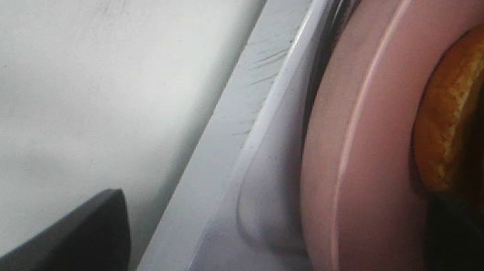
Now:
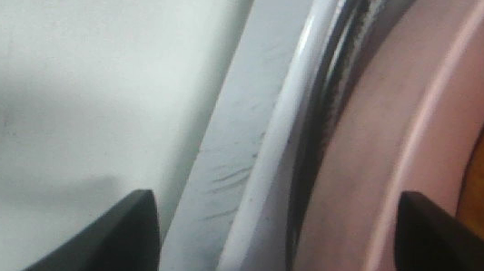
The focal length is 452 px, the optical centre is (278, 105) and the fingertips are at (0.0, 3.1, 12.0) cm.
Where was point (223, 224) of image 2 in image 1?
[266, 84]
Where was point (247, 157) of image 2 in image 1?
[285, 43]
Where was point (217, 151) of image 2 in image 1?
[261, 42]
